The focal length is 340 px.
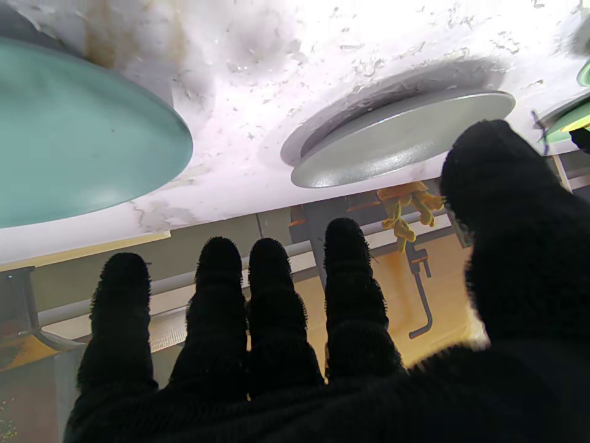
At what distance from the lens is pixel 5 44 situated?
78mm

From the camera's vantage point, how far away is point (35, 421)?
1.282 ft

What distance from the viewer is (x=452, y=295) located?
711mm

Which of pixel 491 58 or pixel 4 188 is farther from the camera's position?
pixel 491 58

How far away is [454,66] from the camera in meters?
0.21

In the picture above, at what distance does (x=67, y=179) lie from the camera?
0.18m

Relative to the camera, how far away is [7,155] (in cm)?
14.6

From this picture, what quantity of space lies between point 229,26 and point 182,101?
0.164 feet

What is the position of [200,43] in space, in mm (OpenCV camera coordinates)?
(-37, -69, 126)

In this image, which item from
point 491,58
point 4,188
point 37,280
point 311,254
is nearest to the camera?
point 4,188

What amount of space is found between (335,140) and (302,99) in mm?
41

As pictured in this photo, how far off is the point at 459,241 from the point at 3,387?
2.652 ft

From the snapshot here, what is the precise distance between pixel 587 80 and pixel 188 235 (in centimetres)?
46.8

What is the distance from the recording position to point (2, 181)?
165mm

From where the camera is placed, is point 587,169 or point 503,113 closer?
point 503,113

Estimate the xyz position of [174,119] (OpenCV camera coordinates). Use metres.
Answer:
(-0.049, -0.041, 0.131)

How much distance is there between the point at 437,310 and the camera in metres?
0.69

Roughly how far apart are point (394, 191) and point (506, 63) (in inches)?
17.11

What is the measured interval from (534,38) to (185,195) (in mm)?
274

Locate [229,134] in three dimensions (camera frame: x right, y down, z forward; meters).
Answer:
(-0.042, -0.055, 0.209)

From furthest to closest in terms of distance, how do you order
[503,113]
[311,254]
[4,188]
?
[311,254], [503,113], [4,188]

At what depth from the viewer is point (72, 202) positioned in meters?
0.20
